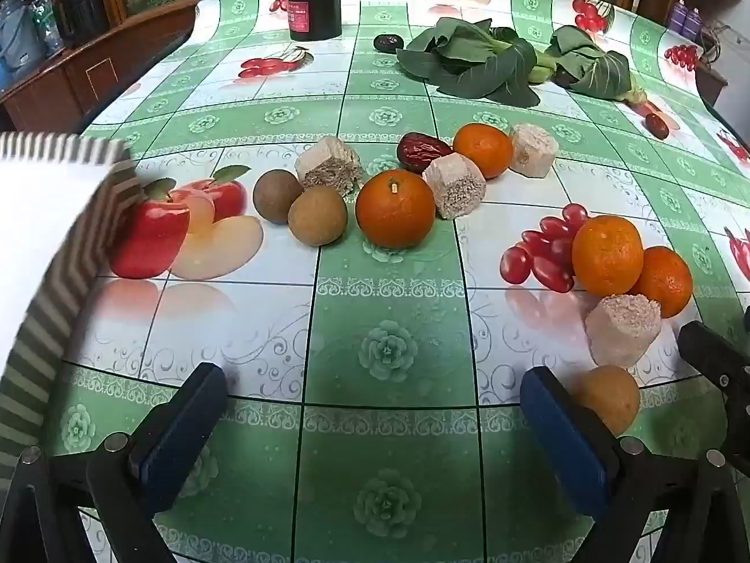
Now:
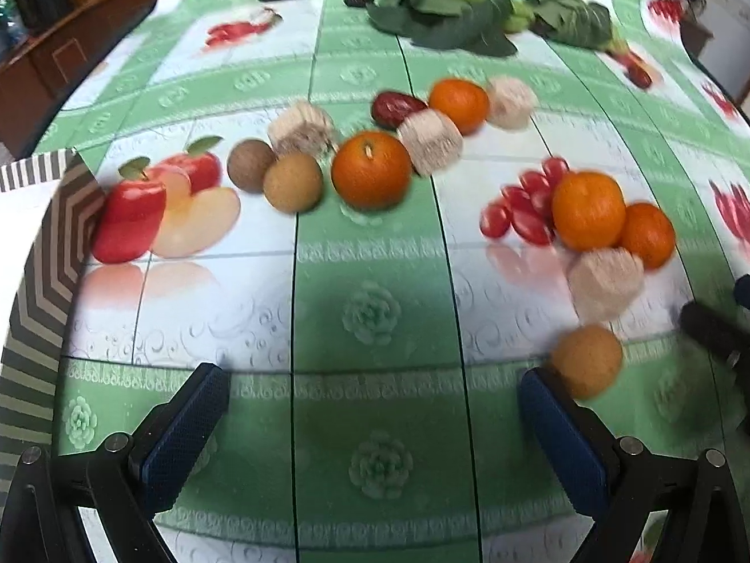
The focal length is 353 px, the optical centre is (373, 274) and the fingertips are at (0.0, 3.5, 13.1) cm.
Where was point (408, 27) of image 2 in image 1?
[435, 73]
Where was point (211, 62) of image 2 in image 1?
[242, 94]
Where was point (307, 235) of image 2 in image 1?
[328, 269]
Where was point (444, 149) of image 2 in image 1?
[468, 193]
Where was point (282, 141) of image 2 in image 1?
[308, 174]
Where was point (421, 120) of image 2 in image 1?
[446, 162]
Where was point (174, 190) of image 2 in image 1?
[198, 214]
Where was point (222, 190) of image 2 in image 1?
[246, 218]
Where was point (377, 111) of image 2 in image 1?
[403, 153]
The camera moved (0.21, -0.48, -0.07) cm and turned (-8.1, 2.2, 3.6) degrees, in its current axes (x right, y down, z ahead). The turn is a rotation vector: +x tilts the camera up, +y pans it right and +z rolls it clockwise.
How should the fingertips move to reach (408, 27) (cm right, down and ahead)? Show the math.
Same point in image 1: (435, 73)
Lens distortion: too large to triangulate
Depth: about 21.4 cm
Right of the camera: about 2.5 cm
Down from the camera: about -18.3 cm
From the fingertips = (right, down, depth) - fingertips = (2.5, -18.3, 21.4) - (0.0, 3.5, 13.1) = (2.5, -21.8, 8.3) cm
If I closed now, would that point be between the fingertips? no
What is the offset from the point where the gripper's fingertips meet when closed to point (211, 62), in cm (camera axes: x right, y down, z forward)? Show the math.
Same point in image 1: (242, 94)
Lens distortion: too large to triangulate
Depth: about 20.7 cm
Right of the camera: about -12.1 cm
Down from the camera: about -15.7 cm
From the fingertips = (right, down, depth) - fingertips = (-12.1, -15.7, 20.7) - (0.0, 3.5, 13.1) = (-12.1, -19.2, 7.6) cm
If I closed now, would that point be between the fingertips? no
